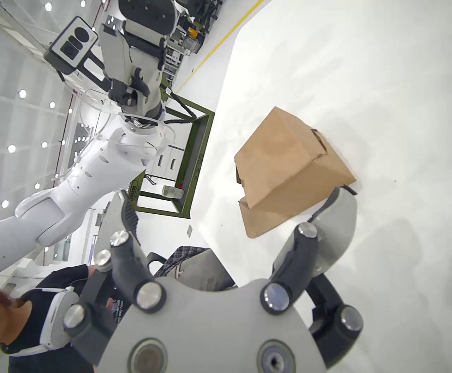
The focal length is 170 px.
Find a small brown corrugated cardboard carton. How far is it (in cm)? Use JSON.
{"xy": [287, 167], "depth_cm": 14.7}
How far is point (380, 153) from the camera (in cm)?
15.0
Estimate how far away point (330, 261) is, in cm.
7.3
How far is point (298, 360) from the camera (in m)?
0.044
